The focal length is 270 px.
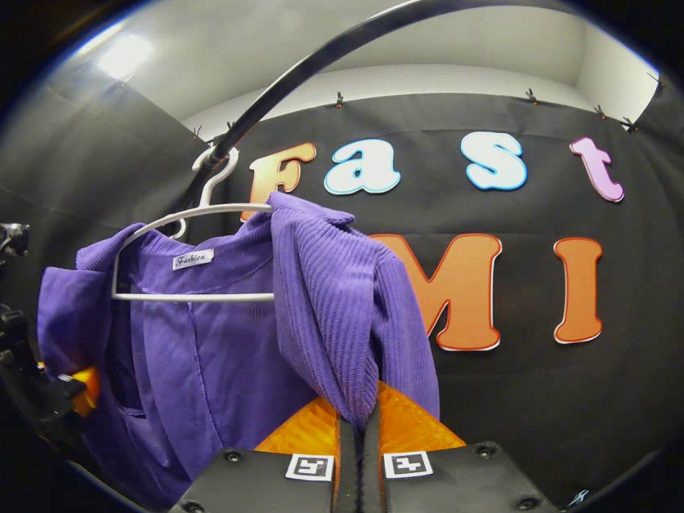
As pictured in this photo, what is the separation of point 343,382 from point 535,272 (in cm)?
62.4

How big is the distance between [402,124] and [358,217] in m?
0.438

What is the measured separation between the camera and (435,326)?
1.861 feet

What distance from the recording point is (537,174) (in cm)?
57.7

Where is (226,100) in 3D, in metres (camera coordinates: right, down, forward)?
(-0.920, -1.410, 1.569)

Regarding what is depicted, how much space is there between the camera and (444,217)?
2.091ft

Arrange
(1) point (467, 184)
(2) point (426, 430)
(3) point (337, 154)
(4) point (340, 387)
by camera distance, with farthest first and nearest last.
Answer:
1. (3) point (337, 154)
2. (1) point (467, 184)
3. (4) point (340, 387)
4. (2) point (426, 430)

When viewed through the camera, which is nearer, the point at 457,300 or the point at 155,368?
the point at 155,368

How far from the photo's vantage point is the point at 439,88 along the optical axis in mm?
1093

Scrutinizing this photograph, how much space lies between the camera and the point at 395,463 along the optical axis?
5.8cm

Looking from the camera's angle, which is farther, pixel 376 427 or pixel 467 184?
pixel 467 184

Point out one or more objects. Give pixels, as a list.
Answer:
- rail [335, 47]
- hanger [188, 296]

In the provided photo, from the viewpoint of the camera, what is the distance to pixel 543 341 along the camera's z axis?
457 mm

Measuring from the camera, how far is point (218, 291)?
0.240 meters

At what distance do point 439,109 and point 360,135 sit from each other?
0.317 metres

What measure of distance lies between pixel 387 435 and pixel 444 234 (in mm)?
610

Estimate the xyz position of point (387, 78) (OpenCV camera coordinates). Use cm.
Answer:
(25.7, -124.1, 122.5)

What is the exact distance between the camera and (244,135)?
0.749 ft
